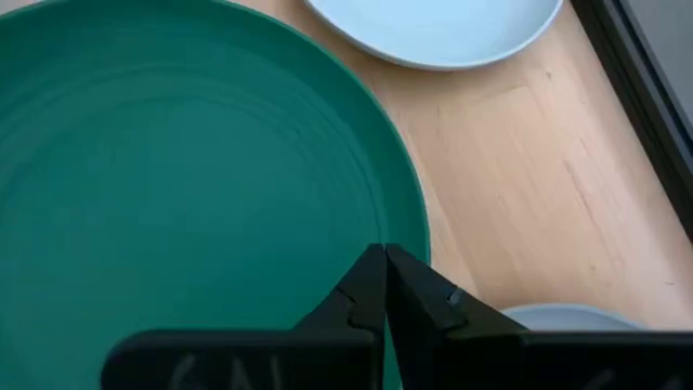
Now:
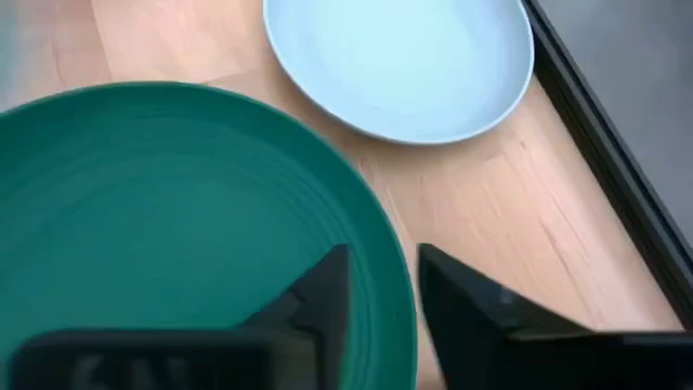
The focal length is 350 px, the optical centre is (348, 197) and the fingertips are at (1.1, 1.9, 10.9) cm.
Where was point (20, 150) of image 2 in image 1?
[8, 66]
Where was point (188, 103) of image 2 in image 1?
[190, 16]
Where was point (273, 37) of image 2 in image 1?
out of view
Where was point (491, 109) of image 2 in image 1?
[516, 32]
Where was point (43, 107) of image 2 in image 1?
[29, 17]
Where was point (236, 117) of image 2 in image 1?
[243, 32]
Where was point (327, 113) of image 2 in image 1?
[336, 29]
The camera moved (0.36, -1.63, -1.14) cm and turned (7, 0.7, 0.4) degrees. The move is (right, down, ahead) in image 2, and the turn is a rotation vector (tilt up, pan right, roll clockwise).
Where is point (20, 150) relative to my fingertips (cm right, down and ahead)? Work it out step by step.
Same point in image 1: (8, 66)
Lens distortion: small
Corrected for the turn = (8, 66) rotated by (-7, -0.7, -0.4) degrees = (12, 114)
Parallax in y = 114 − 150 = -36 px
Pixels from centre = 114 − 197 = -83 px
Depth = (focal length × move down − pixels from centre × move ahead) / parallax = (350 × (-1.63) − (-83) × (-1.14)) / (-36) = (-570.5 − 94.62) / (-36) = -665.12 / (-36) = 18.5 cm
Right of the camera ≈ -17.6 cm
Down from the camera ≈ -2.5 cm
Offset = (right, down, depth) − fingertips = (-17.6, -2.5, 18.5) − (1.1, 1.9, 10.9) = (-18.7, -4.4, 7.6) cm
Between the fingers? no
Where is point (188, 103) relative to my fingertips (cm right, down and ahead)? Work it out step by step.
Same point in image 1: (190, 16)
Lens distortion: small
Corrected for the turn = (190, 16) rotated by (-7, -0.7, -0.4) degrees = (192, 67)
Parallax in y = 67 − 103 = -36 px
Pixels from centre = 67 − 197 = -130 px
Depth = (focal length × move down − pixels from centre × move ahead) / parallax = (350 × (-1.63) − (-130) × (-1.14)) / (-36) = (-570.5 − 148.2) / (-36) = -718.7 / (-36) = 20.0 cm
Right of the camera = (x − centre x) × depth / focal length = (188 − 348) × 20.0 / 350 = -9.1 cm
Down from the camera = (y − centre y) × depth / focal length = (103 − 197) × 20.0 / 350 = -5.4 cm
Offset = (right, down, depth) − fingertips = (-9.1, -5.4, 20.0) − (1.1, 1.9, 10.9) = (-10.2, -7.3, 9.1) cm
Between the fingers? no
